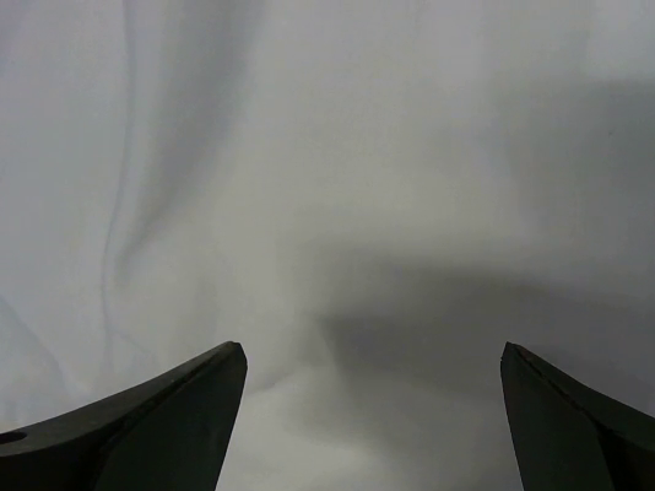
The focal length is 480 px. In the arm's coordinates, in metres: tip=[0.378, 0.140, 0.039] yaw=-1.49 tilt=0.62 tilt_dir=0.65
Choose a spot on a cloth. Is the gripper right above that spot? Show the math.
Cloth: at (372, 190)
Where the gripper would land: (403, 322)
Error right in the image ≈ -0.010 m
Error up in the image ≈ 0.047 m
Image right, in the arm's axes = (cos(yaw), sin(yaw)) = (cos(-1.49), sin(-1.49)) = (0.081, -0.997)
Image up, in the arm's axes = (-sin(yaw), cos(yaw)) = (0.997, 0.081)
Move = error right × image right + error up × image up = -0.010 × (0.081, -0.997) + 0.047 × (0.997, 0.081) = (0.046, 0.014) m
New position = tip + move = (0.378, 0.140) + (0.046, 0.014) = (0.424, 0.154) m
Distance to move = √(0.046² + 0.014²) = 0.048 m
Lined up (within 0.02 m)? 0.048 ≥ 0.02, so no
